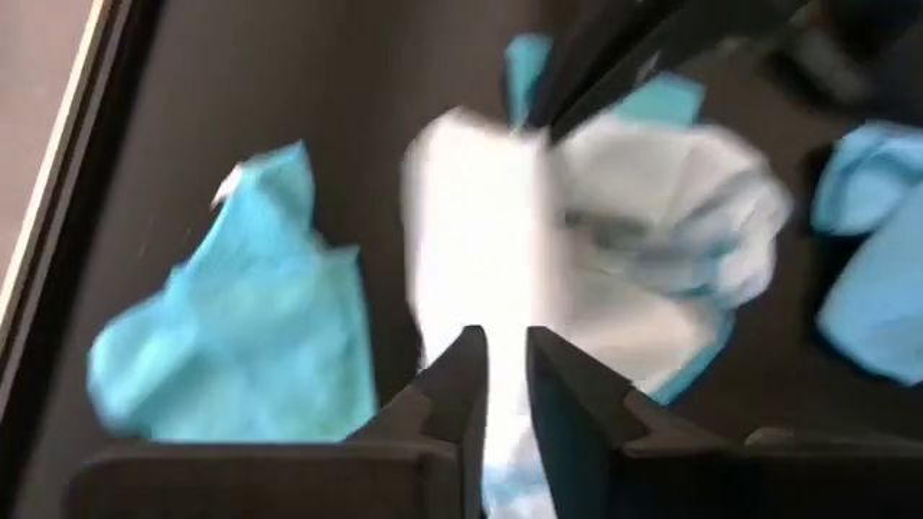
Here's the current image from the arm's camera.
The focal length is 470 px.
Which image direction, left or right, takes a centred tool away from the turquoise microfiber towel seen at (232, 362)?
right

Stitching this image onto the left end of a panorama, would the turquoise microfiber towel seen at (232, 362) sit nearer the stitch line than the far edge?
no

